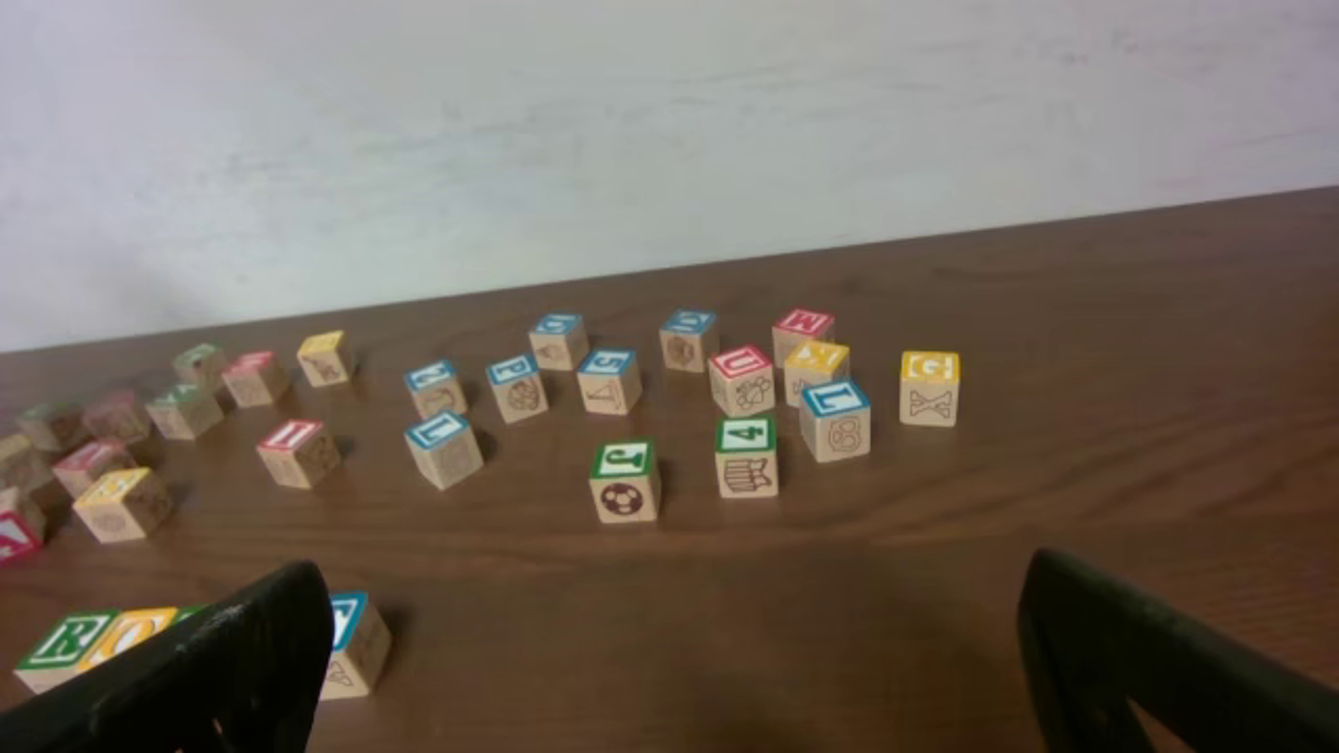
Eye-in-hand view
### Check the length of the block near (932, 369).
Approx. 4.1 cm.

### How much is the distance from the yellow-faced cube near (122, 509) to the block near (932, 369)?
Approx. 46.6 cm.

